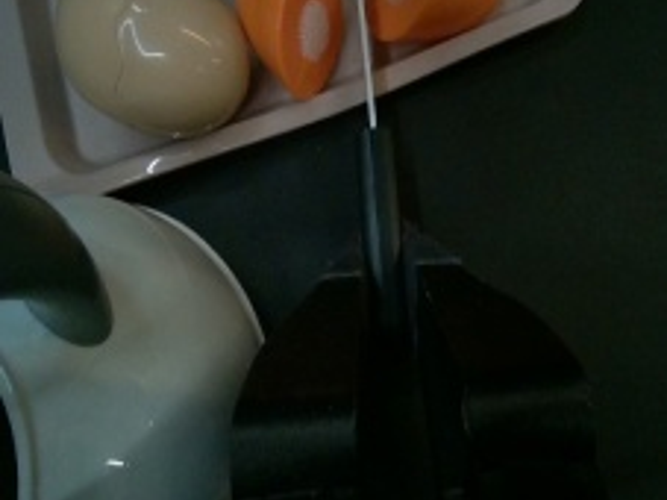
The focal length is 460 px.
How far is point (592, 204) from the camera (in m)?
0.175
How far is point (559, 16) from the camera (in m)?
0.179
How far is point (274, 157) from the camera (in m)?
0.175
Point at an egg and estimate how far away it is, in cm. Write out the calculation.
Pixel: (157, 45)
Edges: (57, 45), (245, 45)
Size in pixels = 245 - 57 = 188 px
True size ≈ 6.0 cm
Distance from the camera = focal length × true size / size in pixels = 460 × 6.0 / 188 = 14.7 cm
